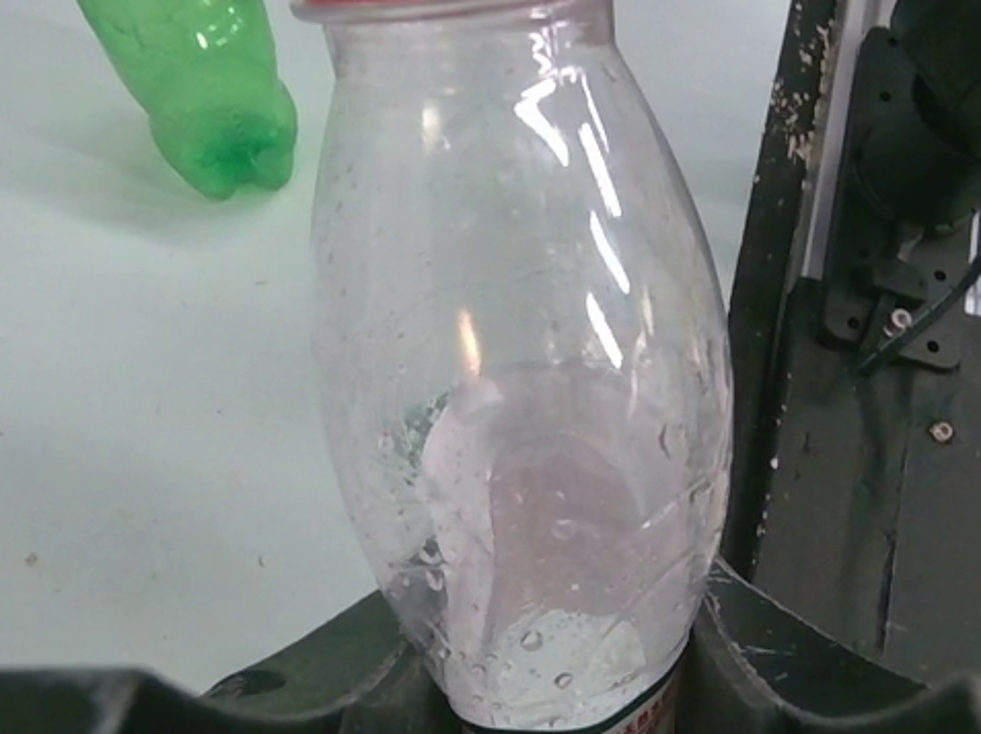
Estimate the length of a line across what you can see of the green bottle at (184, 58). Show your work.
Real size ≈ 5.7 cm
Endpoints: (122, 77), (270, 33)
Size in pixels = √((270 - 122)² + (77 - 33)²) = 154 px
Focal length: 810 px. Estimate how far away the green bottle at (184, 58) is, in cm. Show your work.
Distance from the camera = focal length × real size / size in pixels = 810 × 5.7 / 154 = 30.0 cm
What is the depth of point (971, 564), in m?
0.358
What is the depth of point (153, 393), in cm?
34.0
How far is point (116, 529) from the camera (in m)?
0.320
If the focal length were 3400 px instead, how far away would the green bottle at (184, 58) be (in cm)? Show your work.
Distance from the camera = focal length × real size / size in pixels = 3400 × 5.7 / 154 = 125.8 cm
